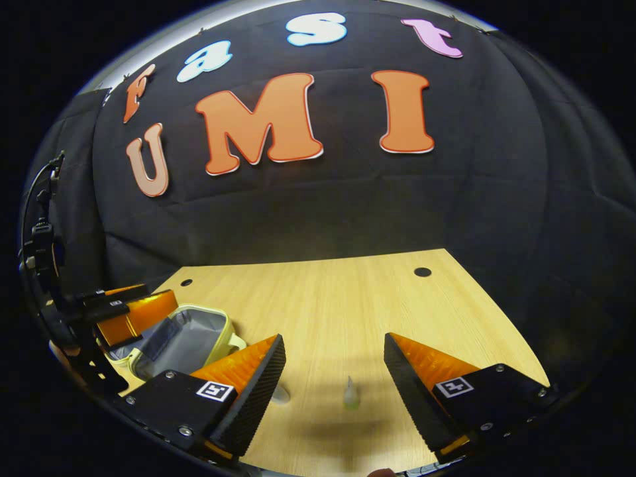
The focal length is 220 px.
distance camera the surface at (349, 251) About 711 mm
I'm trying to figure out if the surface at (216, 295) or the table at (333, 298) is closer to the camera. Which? The table at (333, 298)
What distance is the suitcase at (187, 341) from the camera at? About 390 mm
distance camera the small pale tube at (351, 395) About 258 mm
